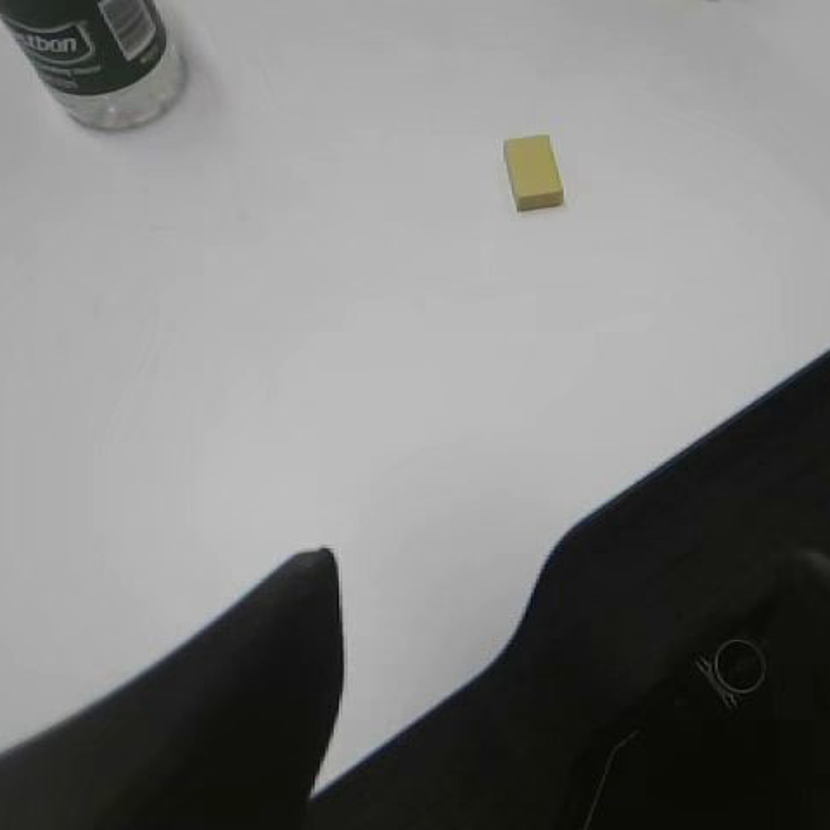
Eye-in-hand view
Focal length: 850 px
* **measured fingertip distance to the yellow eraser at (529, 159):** 12 in
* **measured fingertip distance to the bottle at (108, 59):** 14 in
